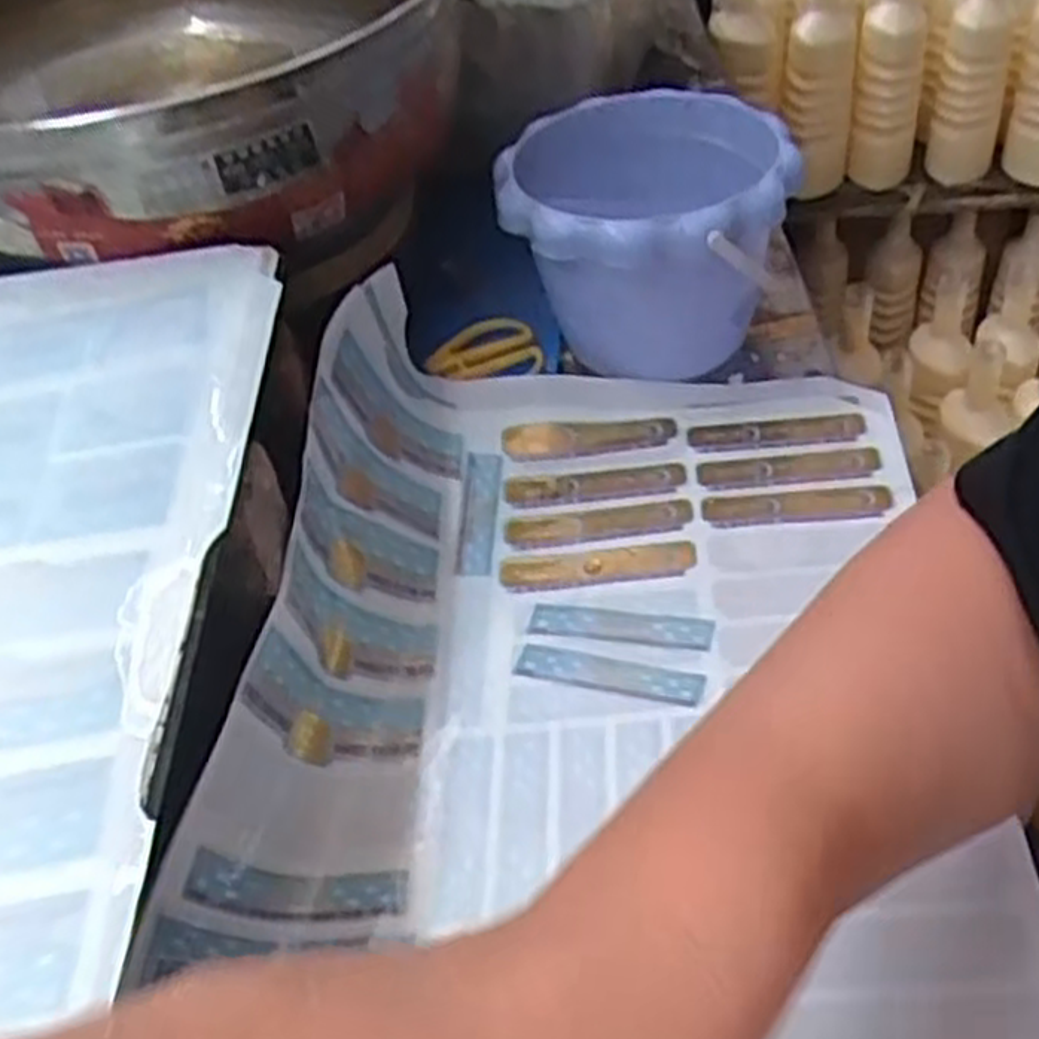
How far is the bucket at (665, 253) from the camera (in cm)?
62.6
